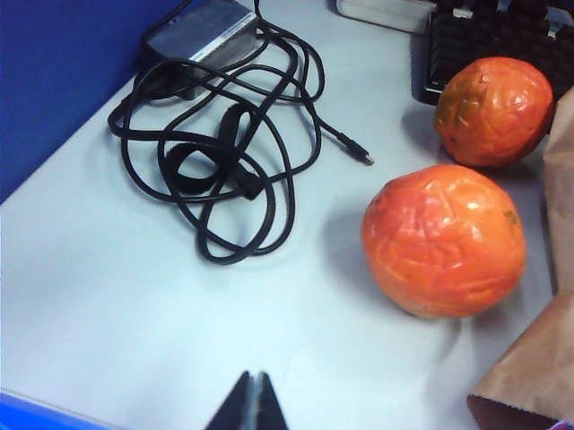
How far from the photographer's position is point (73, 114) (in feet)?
0.877

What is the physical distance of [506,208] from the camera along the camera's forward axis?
18.3cm

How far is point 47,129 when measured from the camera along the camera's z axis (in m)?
0.248

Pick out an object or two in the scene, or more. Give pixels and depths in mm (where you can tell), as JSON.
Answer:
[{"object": "dark keyboard", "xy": [476, 36], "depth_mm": 377}, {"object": "bag", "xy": [529, 376], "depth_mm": 158}, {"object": "tangled black cable", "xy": [225, 162]}]

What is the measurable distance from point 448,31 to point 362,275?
272 mm

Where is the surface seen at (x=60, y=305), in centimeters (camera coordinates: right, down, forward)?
(-11.3, 4.3, 19.8)

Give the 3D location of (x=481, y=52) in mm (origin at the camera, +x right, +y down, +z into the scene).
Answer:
(165, -145, 363)

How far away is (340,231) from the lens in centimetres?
25.4

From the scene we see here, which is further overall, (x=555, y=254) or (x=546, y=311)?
(x=555, y=254)

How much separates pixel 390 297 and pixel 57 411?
0.156m

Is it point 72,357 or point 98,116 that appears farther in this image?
point 98,116

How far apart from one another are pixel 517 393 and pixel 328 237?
125 mm

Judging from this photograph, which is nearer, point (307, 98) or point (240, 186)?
point (240, 186)

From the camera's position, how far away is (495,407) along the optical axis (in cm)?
17.3

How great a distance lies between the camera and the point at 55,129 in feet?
0.836

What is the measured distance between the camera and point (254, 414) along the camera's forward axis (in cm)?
8.1

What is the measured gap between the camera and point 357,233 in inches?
10.01
